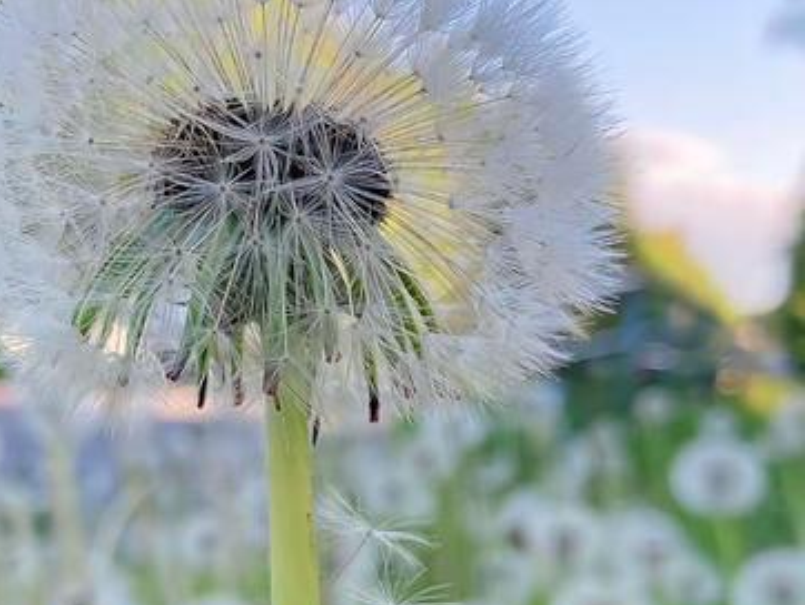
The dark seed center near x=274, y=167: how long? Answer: It's about 0.015 meters long.
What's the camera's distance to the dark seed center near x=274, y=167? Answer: Approximately 0.139 meters.
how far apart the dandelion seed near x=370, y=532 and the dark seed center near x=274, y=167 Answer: About 0.029 meters apart.
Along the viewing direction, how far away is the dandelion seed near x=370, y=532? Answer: 0.153 meters from the camera.
